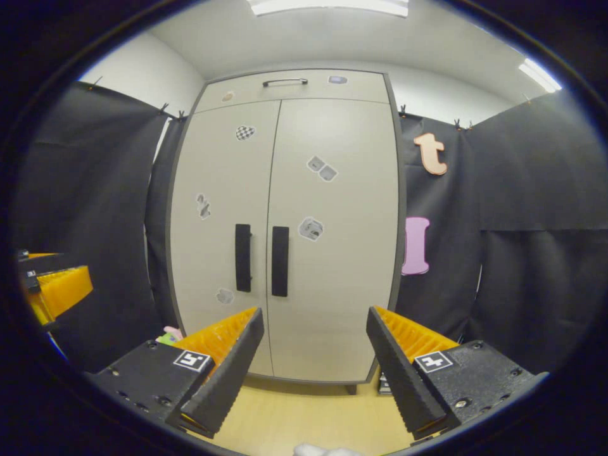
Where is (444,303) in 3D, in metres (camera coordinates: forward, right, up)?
(0.909, 0.800, -0.461)

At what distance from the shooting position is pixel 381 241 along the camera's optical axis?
0.399 metres

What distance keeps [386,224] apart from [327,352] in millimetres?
362

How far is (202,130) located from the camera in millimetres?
466

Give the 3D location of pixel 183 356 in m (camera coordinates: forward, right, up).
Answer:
(0.062, -0.053, -0.061)

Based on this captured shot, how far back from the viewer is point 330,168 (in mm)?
417

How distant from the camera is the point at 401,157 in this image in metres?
0.393

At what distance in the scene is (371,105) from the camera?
1.343 ft

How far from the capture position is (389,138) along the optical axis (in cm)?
40.0

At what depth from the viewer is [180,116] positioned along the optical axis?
3.686ft

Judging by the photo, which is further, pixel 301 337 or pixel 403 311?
pixel 403 311

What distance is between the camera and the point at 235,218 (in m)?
0.444

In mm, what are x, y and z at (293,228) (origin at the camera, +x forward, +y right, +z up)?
(425, -21, -1)

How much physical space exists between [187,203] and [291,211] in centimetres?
26.8

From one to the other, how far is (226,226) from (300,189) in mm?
188

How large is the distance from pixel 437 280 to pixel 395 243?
0.810 metres

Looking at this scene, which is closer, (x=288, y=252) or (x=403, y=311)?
(x=288, y=252)

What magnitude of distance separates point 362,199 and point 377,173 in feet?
0.236

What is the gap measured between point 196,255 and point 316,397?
1.919 ft

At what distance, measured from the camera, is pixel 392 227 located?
0.396 meters

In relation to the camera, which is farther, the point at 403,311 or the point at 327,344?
the point at 403,311
